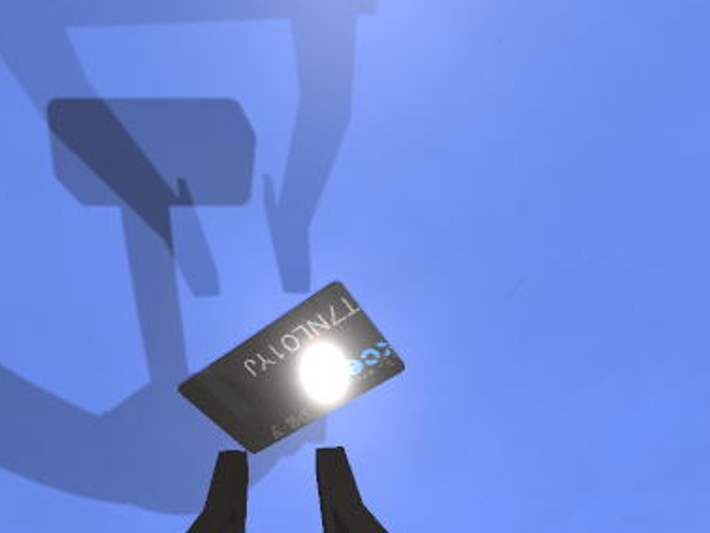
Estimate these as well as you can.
What's the distance from my viewpoint to the card @ (294,370)?
It's 175 mm away.
Depth to point (605,78), please.
Close to 153 mm.
Give the range difference of point (545,449) relative to point (38,38).
It's 109 mm deeper.
I'm wondering how far point (545,449) is from the card @ (294,370).
Approximately 136 mm.
How far off is point (339,168) from whoever took this picture?
Estimated at 146 mm.
